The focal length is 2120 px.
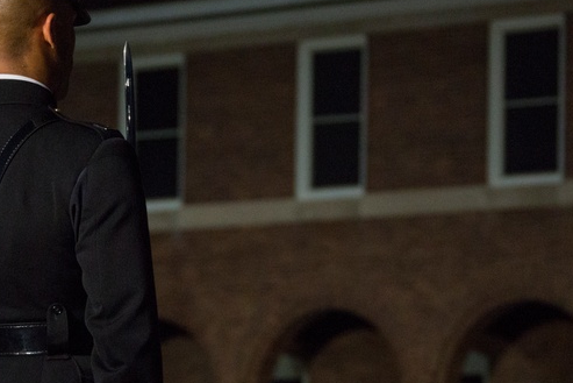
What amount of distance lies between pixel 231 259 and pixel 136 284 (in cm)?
2343

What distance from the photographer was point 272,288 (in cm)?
2718

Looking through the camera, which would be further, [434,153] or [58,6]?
[434,153]

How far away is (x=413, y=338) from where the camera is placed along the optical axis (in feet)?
85.3

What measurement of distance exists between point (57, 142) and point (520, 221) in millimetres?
21309

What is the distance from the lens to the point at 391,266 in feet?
86.1

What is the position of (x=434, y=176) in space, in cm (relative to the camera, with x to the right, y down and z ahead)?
(182, -19, 2615)

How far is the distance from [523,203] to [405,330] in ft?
7.24

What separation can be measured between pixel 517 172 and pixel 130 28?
603cm

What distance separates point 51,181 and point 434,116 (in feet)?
72.4

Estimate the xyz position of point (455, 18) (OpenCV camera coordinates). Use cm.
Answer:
(207, -212, 2614)

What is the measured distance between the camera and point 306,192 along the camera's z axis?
27.2 m

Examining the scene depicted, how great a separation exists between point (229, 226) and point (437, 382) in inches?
145

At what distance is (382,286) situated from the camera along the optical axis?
26284mm

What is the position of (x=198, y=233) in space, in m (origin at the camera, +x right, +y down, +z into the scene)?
(-1.16, 0.55, 27.85)

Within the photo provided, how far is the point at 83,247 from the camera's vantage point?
4.21 metres

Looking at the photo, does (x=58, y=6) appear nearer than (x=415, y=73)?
Yes

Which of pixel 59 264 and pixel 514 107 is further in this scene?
pixel 514 107

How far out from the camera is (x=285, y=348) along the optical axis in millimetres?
27556

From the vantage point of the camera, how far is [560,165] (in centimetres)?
2526

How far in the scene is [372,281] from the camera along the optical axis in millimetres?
26364
